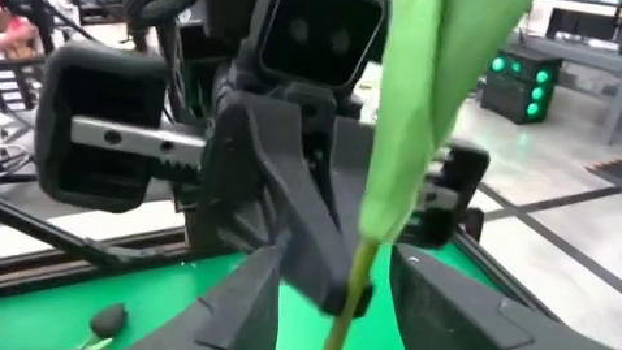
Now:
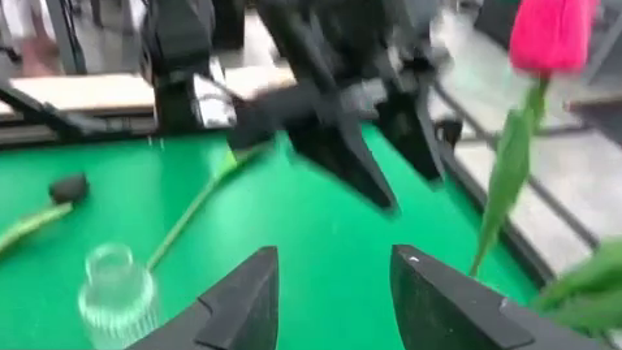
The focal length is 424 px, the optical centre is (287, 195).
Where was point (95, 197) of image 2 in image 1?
[133, 327]
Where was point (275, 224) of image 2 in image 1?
[310, 338]
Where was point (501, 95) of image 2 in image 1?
[520, 166]
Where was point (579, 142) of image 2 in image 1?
[613, 204]
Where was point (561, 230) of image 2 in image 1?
[618, 302]
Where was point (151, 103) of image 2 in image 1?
[182, 226]
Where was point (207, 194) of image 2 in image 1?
hidden
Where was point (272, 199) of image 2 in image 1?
[304, 312]
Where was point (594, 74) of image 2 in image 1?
[611, 136]
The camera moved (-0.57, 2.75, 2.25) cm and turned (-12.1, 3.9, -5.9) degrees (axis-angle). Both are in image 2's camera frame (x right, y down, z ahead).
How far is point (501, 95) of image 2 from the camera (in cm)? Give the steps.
In image 1: (520, 166)
Lens distortion: small
Corrected for the turn = (520, 166) rotated by (12.1, -3.9, 5.9) degrees = (496, 99)
Parallax in x = 496 - 501 = -5 px, too small to triangulate
Depth ≈ 259.9 cm
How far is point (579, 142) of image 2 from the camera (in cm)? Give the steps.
In image 1: (613, 204)
Lens distortion: small
Corrected for the turn = (613, 204) rotated by (12.1, -3.9, 5.9) degrees = (574, 146)
Parallax in x = 574 - 579 = -5 px, too small to triangulate
Depth ≈ 226.5 cm
